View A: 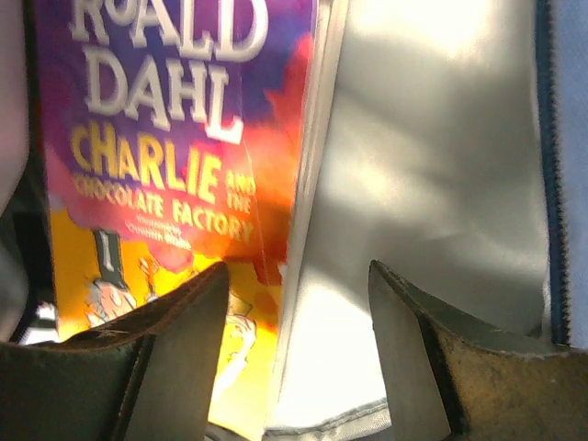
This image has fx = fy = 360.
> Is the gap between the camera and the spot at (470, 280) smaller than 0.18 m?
Yes.
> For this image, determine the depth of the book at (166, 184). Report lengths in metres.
About 0.143 m.
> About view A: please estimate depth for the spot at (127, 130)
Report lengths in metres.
About 0.140 m.
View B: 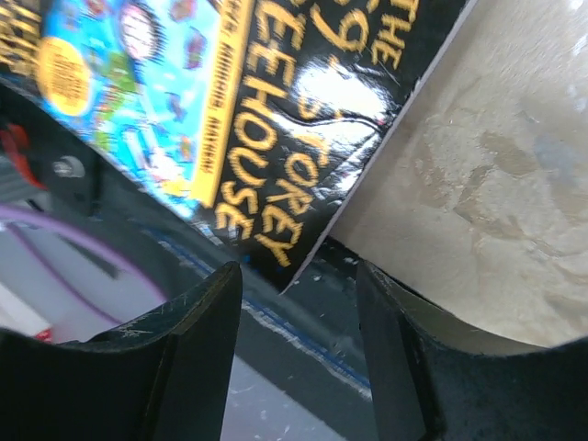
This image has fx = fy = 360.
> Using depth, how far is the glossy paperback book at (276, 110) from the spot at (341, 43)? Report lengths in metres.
About 0.031 m.
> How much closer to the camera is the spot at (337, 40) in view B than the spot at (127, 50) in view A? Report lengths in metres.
0.020 m.
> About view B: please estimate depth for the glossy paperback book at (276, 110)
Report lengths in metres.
About 0.126 m.
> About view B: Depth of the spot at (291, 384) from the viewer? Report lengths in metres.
About 0.208 m.
